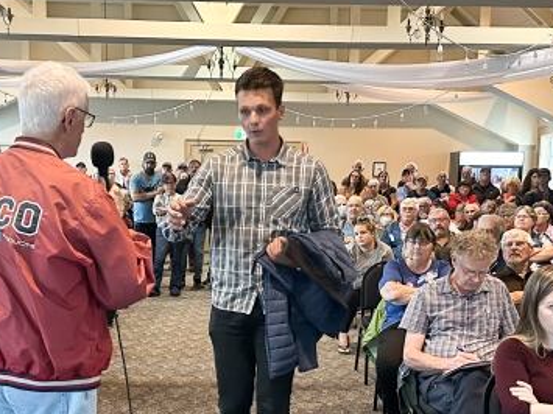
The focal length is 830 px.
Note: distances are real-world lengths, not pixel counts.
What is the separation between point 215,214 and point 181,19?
1291 centimetres

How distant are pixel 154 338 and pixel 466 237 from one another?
354 centimetres

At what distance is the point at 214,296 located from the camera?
266 cm

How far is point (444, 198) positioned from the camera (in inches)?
437

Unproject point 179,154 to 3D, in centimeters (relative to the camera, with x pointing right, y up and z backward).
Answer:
(-215, 113, -1861)

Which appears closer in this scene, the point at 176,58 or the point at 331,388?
the point at 331,388

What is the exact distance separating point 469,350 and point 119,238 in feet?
5.75

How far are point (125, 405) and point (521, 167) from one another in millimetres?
14136

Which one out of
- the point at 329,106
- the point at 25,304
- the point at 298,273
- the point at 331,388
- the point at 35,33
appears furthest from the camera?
the point at 329,106

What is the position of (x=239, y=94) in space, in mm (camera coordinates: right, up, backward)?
(-114, 336, -2552)

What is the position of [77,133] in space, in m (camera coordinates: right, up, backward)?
(-0.45, 0.17, -1.90)

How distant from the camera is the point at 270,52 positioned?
1032 centimetres

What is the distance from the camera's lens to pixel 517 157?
682 inches

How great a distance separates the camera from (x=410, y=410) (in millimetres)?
3278

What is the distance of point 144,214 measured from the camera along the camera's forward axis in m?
9.10

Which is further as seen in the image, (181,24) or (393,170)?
(393,170)

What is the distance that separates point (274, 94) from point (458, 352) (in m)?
1.26

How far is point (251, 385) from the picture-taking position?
2723mm

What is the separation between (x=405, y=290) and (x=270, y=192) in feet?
5.09

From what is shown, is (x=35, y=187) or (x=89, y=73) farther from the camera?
(x=89, y=73)

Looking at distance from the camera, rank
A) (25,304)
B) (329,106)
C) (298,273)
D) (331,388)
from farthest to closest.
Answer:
(329,106), (331,388), (298,273), (25,304)

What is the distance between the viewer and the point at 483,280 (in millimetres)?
3194

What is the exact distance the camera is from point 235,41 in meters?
9.68
